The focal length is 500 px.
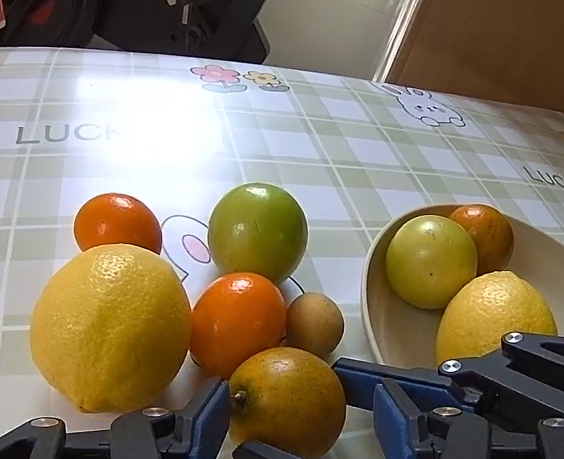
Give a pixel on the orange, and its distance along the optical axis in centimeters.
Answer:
(290, 395), 15.4 centimeters

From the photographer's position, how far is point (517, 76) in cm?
61.7

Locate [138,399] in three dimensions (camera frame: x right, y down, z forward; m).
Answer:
(-0.046, 0.054, 0.151)

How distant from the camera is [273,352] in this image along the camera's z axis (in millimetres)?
169

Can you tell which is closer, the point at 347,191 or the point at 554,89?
the point at 347,191

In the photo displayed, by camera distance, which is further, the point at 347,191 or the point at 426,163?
the point at 426,163

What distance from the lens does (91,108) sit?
0.318 m

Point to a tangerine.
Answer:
[117,221]

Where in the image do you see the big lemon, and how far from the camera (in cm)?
(111, 328), 14.5 cm

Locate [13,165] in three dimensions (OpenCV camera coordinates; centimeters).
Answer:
(-15.2, -3.8, 25.8)

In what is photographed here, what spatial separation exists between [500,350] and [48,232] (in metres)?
0.208

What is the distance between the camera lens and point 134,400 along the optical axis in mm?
151

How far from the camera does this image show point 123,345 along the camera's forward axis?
0.476 feet

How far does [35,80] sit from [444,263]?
0.995 feet

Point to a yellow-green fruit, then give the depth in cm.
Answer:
(431, 260), 22.6 cm

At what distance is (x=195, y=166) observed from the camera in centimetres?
29.8

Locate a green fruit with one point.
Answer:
(257,233)

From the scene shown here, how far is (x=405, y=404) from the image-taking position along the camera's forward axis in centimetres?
12.0

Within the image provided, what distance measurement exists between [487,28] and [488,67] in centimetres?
5.7

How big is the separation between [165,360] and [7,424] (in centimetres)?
7.0

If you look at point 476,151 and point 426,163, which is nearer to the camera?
point 426,163

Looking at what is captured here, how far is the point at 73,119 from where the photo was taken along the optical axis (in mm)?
304

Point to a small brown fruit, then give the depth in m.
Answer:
(315, 326), 0.205 m
